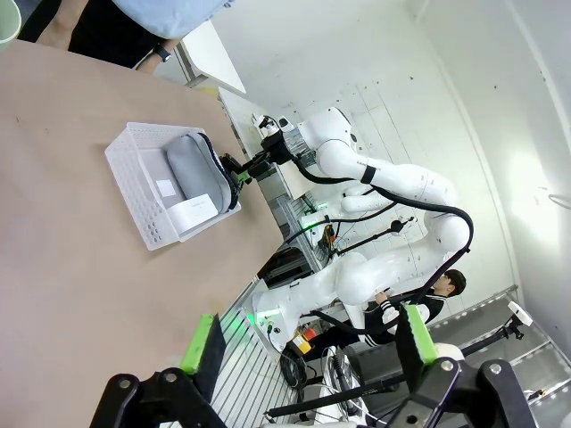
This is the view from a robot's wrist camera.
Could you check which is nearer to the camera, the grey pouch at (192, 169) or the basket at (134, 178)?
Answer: basket
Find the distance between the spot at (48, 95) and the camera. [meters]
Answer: 0.39
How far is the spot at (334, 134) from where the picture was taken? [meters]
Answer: 0.84
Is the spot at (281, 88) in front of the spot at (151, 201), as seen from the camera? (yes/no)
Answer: No
